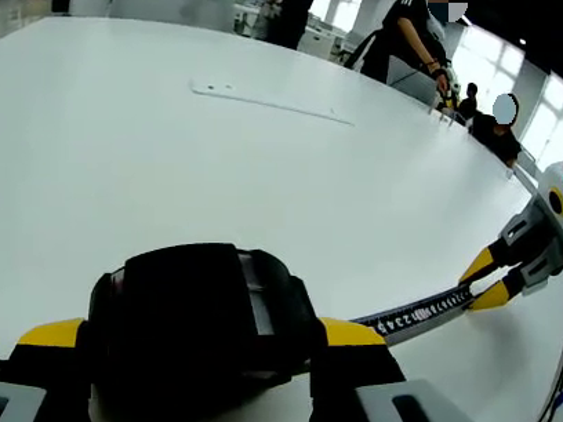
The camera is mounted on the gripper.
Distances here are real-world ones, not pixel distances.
The distance separating the spot at (4, 251) and the spot at (345, 334) is roughly 0.190 m.
From where the picture was taken, the spot at (13, 39) is about 0.344 m away.
The distance between the lens and the spot at (265, 44) is 0.899 m.
Straight-line distance, the spot at (13, 39) to the spot at (106, 225): 0.617 m.
From the spot at (265, 44) to the spot at (356, 94) it is 0.387 m.
Subtracting the depth of the spot at (4, 251) from that of the spot at (29, 36) gives 0.260 m.
Of the pair the spot at (356, 94) and the spot at (345, 334), the one farther out is the spot at (356, 94).
The spot at (106, 225) is at a depth of 0.168 m.
